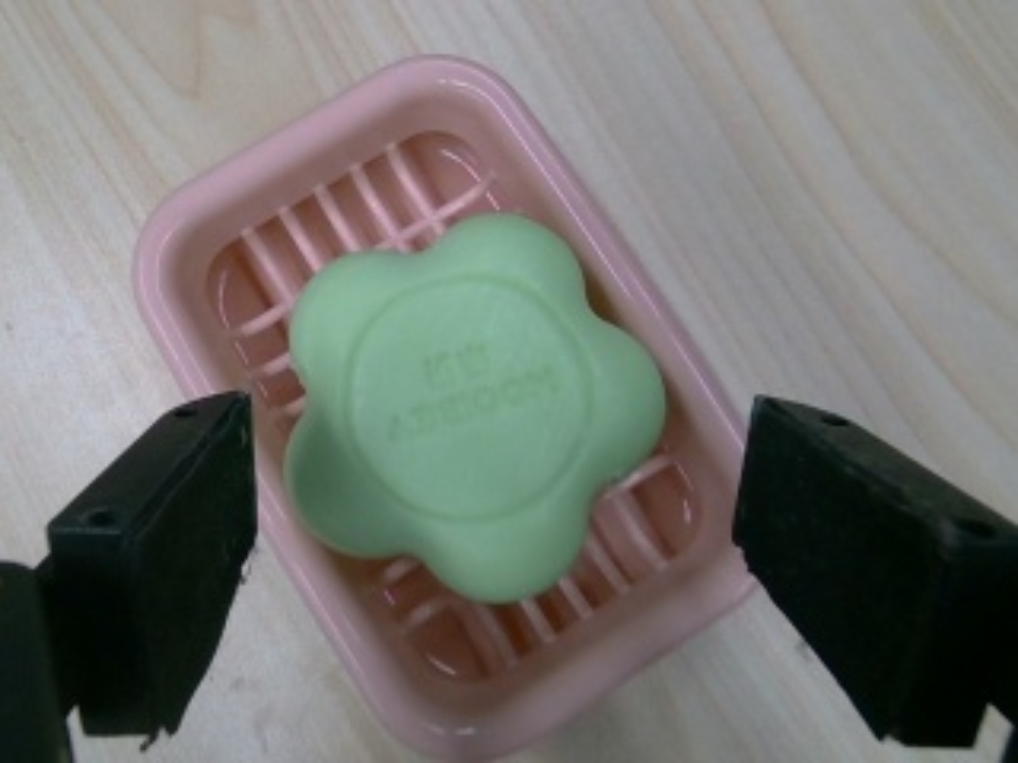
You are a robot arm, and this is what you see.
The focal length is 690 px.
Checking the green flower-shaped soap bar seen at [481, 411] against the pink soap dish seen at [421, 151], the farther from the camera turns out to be the pink soap dish.
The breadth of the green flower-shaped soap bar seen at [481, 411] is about 6.2 centimeters.
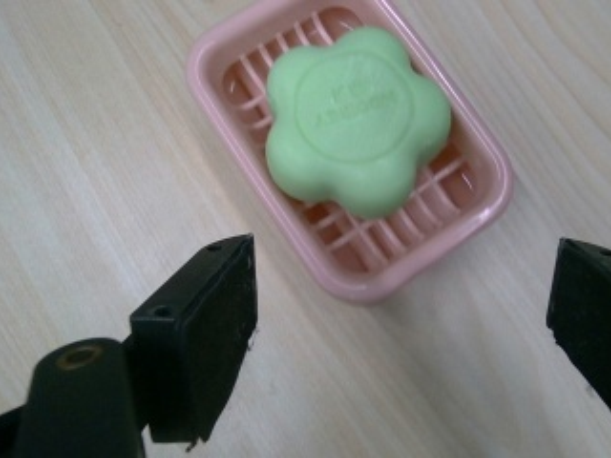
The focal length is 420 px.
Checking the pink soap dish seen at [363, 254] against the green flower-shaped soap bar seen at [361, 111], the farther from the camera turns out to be the pink soap dish.
